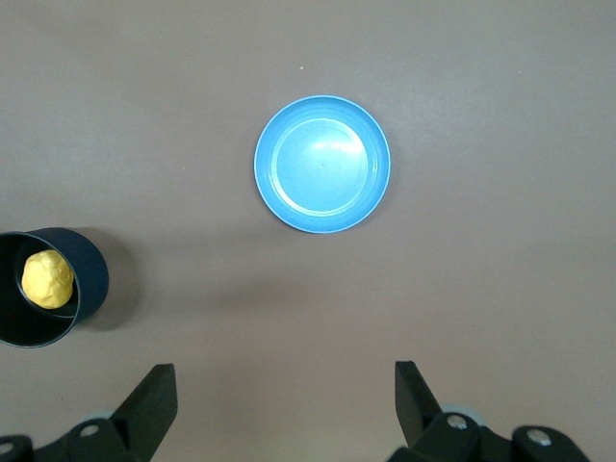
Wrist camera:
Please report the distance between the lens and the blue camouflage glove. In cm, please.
can't see any blue camouflage glove
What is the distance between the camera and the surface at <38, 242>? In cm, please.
59.1
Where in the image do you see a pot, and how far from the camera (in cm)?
<87, 274>, 53.7 cm
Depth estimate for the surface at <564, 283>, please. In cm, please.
58.0
